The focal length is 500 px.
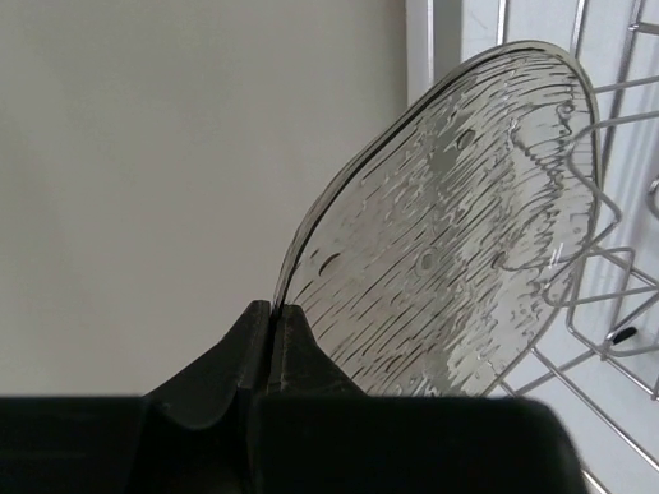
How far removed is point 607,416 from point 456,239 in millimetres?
206

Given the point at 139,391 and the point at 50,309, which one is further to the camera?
the point at 139,391

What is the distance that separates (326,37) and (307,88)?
41mm

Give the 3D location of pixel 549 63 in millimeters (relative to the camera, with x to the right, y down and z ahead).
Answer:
(74, -62, 175)

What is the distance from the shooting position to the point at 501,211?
19.4 cm

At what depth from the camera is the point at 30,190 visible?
36.1cm

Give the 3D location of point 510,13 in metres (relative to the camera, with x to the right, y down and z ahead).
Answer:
(0.105, -0.137, 0.302)

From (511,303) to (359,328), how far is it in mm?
84

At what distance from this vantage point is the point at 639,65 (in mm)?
241

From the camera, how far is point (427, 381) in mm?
206

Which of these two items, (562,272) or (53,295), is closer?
(562,272)

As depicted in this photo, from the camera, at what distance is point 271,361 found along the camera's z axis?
0.099 meters

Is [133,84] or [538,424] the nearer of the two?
[538,424]

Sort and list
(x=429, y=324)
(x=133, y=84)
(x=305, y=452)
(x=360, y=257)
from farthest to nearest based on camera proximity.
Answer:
(x=133, y=84)
(x=429, y=324)
(x=360, y=257)
(x=305, y=452)

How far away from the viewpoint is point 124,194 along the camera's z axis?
1.291 feet

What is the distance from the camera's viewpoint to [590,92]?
0.642ft

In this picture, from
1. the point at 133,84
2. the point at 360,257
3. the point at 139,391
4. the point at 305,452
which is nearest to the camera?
the point at 305,452

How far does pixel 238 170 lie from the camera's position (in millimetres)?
425

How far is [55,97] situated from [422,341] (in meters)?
0.303

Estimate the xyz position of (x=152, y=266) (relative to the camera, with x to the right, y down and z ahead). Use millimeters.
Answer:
(-158, 17, 437)

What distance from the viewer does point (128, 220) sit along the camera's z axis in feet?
1.331

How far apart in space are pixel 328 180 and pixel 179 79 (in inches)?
6.39

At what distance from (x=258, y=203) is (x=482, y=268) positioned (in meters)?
0.283
